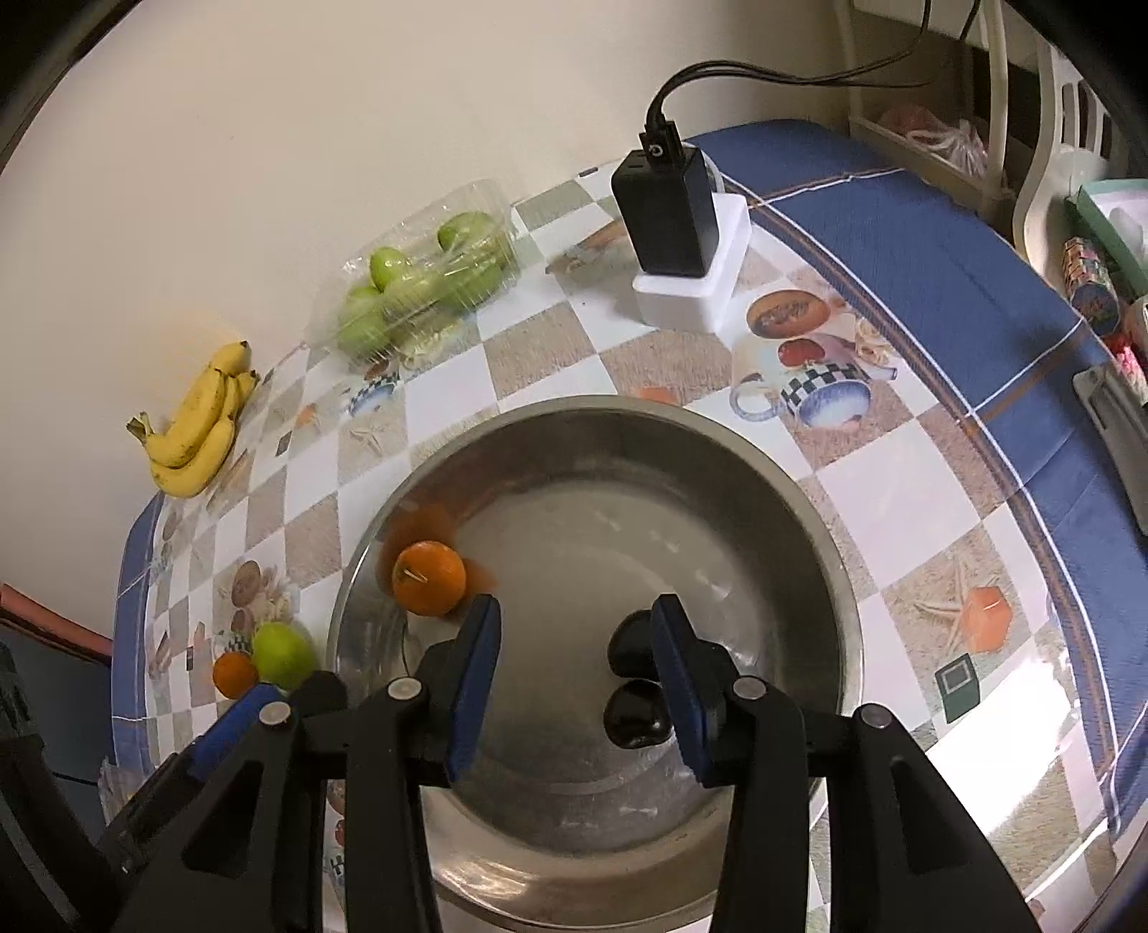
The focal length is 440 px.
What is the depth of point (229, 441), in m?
0.394
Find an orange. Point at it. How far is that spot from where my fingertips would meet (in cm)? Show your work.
Where the fingertips would meet: at (575, 615), depth ≈ 12.9 cm
Orange: at (428, 578), depth ≈ 19.2 cm
Forward = object depth - fingertip depth = 19.2 - 12.9 = 6.3 cm
Right of the fingertips ≈ -6.7 cm
Down from the fingertips ≈ 0.2 cm
Total distance = √(forward² + right² + down²) = √(6.3² + (-6.7)² + 0.2²) = 9.2 cm
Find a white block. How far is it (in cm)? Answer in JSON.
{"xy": [675, 303], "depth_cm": 22.1}
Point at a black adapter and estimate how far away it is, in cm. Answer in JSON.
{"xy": [659, 183], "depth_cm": 16.3}
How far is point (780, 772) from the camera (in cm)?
5.3
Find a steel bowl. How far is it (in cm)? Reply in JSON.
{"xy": [587, 507], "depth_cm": 21.1}
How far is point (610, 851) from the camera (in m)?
0.140
